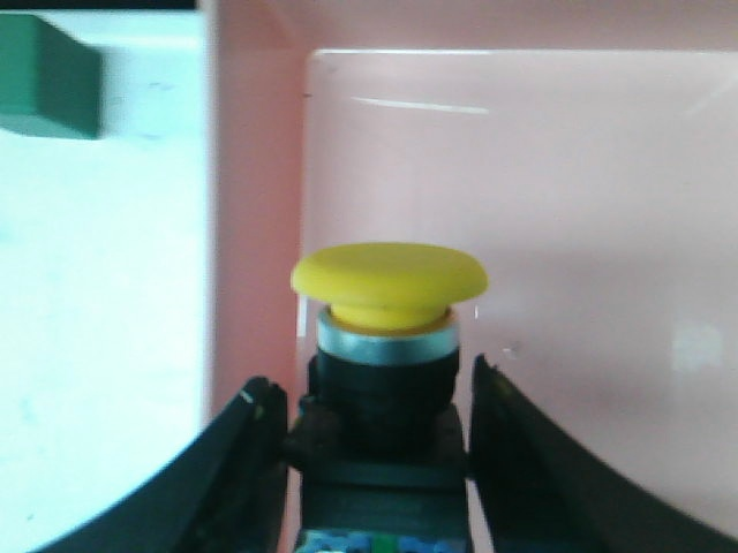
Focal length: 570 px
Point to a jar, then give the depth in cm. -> There isn't a jar in this view.
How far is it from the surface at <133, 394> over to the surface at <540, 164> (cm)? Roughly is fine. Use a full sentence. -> Going straight from the surface at <133, 394> to the surface at <540, 164> covers 24 centimeters.
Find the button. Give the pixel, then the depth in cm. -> <389, 347>, 10 centimeters
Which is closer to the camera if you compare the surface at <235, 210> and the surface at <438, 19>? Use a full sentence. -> The surface at <235, 210> and the surface at <438, 19> differ in depth, and the closer of them is the surface at <235, 210>.
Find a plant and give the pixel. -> I can't see the plant here.
